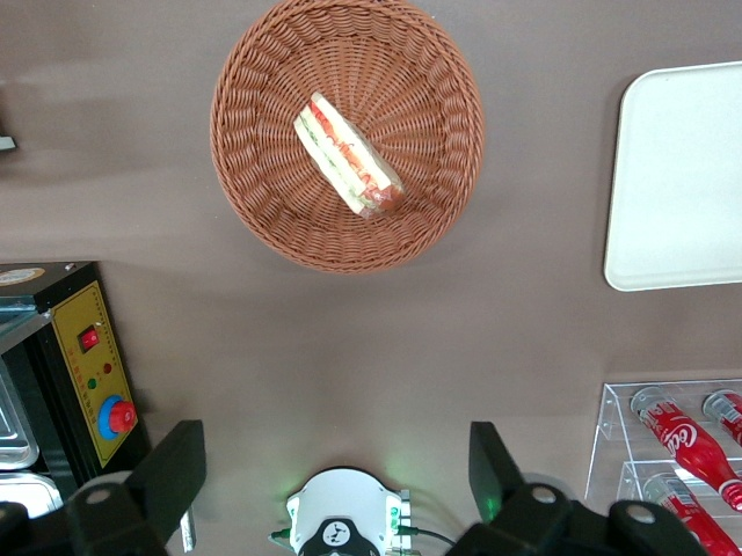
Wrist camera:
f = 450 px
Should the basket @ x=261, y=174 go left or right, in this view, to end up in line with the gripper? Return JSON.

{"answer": "right"}

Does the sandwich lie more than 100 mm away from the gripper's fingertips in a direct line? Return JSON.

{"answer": true}

